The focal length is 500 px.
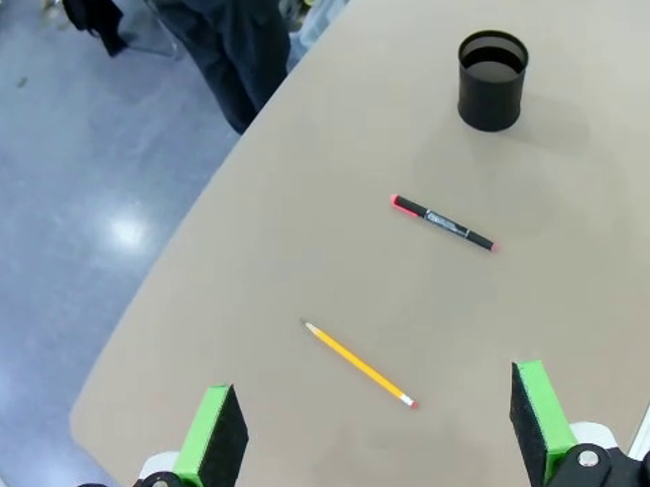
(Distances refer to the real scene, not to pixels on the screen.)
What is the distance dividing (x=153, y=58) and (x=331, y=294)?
2097mm

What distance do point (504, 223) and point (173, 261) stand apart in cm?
41.7

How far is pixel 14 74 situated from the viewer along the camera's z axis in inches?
101.86

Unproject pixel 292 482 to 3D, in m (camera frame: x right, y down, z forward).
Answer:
(-0.039, 0.257, 0.495)

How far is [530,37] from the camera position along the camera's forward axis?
636 mm

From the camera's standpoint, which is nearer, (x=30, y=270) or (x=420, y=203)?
(x=420, y=203)

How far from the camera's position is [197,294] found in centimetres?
60.6

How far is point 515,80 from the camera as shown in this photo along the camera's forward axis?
50.5cm

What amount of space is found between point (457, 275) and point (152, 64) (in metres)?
2.13

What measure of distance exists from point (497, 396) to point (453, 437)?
6.3 cm

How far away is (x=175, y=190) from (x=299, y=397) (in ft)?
4.94

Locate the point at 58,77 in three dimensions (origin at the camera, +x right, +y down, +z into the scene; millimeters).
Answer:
(-1512, -923, 2412)

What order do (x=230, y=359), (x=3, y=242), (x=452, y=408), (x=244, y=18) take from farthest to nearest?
1. (x=3, y=242)
2. (x=244, y=18)
3. (x=230, y=359)
4. (x=452, y=408)

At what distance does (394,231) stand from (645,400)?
1.133 feet

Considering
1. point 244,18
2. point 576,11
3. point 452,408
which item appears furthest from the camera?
point 244,18

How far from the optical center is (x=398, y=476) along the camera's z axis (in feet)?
1.55

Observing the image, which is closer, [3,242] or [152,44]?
[3,242]

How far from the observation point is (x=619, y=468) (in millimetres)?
86

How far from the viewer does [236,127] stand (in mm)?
1706

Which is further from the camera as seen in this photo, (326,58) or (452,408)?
(326,58)

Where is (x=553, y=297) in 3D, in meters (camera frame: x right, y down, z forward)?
(0.249, 0.059, 0.501)

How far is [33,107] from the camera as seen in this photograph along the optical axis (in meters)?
2.38

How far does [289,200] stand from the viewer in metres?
0.62
